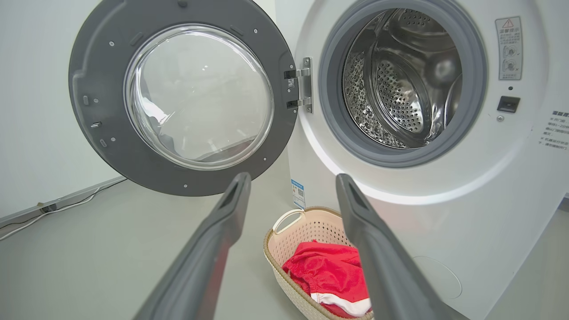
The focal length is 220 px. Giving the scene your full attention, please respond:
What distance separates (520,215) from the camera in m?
0.318

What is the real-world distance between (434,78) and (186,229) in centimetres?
98.2

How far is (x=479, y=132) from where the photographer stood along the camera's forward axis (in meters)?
0.339

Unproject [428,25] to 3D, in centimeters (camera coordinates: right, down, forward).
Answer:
(41.3, -41.6, 59.8)

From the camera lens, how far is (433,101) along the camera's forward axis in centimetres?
68.1

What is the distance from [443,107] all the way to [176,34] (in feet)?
2.461

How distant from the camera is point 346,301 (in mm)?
459

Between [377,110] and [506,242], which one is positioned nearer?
[506,242]

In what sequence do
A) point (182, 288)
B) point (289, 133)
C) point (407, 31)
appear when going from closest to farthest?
point (182, 288), point (289, 133), point (407, 31)

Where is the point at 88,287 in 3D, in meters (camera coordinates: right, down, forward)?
(-0.586, 0.348, 0.626)

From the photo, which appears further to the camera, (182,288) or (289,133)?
(289,133)

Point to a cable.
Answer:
(70, 206)

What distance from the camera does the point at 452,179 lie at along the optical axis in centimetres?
39.0

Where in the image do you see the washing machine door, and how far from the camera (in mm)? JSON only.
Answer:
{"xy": [111, 146], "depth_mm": 423}

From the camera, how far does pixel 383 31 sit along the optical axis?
0.721m

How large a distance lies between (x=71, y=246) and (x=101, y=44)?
812mm

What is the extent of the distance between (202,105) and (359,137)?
39.9 cm

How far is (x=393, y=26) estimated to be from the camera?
27.19 inches

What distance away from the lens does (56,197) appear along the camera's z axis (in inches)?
37.25

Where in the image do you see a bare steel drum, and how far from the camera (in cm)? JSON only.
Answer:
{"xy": [400, 80], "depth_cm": 74.2}

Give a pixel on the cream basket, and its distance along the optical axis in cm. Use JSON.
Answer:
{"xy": [306, 226], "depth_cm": 65.1}
